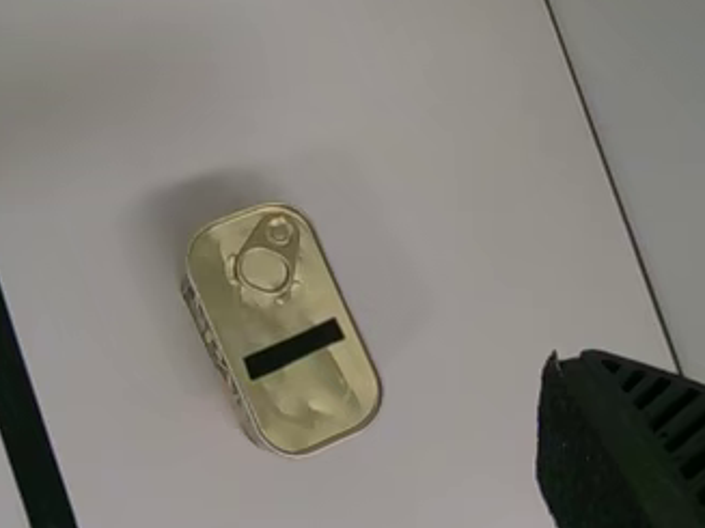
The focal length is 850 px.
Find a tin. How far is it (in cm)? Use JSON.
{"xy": [283, 332], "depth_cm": 34.1}
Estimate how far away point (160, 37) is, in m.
0.395
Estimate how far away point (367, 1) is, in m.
0.421
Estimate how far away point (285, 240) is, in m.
0.346
